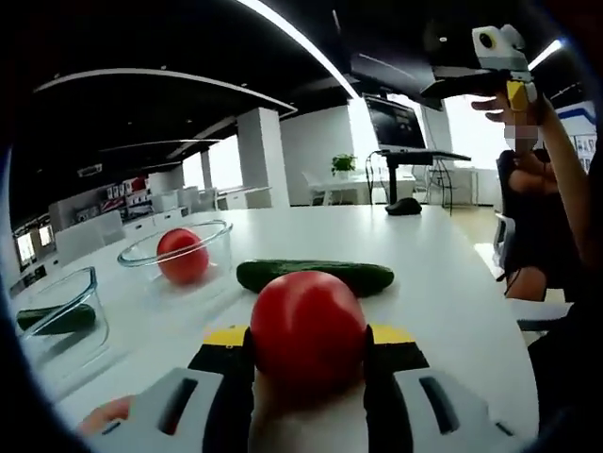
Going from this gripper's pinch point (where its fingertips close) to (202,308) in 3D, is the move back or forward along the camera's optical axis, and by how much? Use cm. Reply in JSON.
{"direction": "forward", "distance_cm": 4.6}

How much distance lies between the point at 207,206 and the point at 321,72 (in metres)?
2.909

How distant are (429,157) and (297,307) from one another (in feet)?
2.040

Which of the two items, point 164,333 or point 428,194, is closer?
point 164,333

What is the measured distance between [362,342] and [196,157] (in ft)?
21.709

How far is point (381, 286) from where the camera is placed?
0.167 m

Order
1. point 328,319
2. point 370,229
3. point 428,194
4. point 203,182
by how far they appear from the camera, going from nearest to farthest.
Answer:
point 328,319
point 370,229
point 428,194
point 203,182

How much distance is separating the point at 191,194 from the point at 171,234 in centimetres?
245.4

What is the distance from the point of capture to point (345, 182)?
2011 mm

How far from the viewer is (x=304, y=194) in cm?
494.0

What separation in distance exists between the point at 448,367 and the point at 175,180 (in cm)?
772.2

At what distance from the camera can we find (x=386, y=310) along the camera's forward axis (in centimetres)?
14.5

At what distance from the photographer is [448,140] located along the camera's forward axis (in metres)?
3.178

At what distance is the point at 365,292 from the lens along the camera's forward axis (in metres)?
0.167

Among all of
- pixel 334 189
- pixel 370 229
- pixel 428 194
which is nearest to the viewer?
pixel 370 229

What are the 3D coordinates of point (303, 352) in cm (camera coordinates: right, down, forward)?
(-0.2, 5.0, 7.1)

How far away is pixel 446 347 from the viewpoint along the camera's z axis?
90 mm

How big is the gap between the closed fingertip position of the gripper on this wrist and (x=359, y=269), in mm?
67

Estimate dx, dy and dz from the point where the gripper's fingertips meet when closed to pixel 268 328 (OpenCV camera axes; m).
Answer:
(-0.015, -0.006, -0.044)

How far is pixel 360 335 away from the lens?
0.084 metres

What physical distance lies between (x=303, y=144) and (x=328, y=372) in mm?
4965

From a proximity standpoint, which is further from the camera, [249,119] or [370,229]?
[249,119]

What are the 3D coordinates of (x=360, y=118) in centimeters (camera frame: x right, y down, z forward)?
(114.8, -246.0, 381.5)

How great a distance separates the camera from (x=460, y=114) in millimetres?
2829

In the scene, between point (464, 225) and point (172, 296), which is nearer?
point (172, 296)

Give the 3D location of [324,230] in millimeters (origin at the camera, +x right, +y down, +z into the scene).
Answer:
(31, 2, 388)

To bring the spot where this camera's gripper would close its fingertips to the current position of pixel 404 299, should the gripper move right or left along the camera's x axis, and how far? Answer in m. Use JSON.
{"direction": "right", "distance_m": 0.087}
